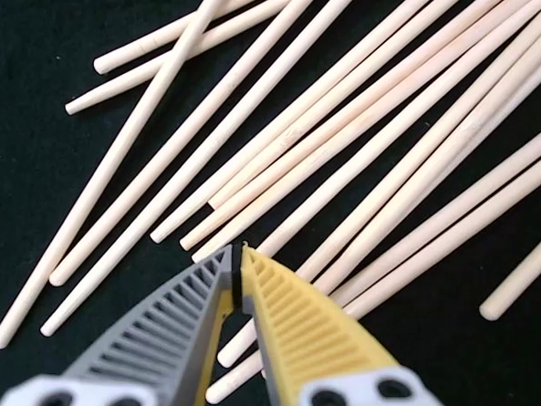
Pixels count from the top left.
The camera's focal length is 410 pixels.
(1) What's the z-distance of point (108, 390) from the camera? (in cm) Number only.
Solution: 7.0
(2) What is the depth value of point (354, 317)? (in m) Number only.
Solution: 0.131
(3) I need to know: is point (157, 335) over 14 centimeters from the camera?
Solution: no
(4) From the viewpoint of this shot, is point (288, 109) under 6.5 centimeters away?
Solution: no
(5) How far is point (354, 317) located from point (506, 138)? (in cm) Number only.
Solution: 7.5
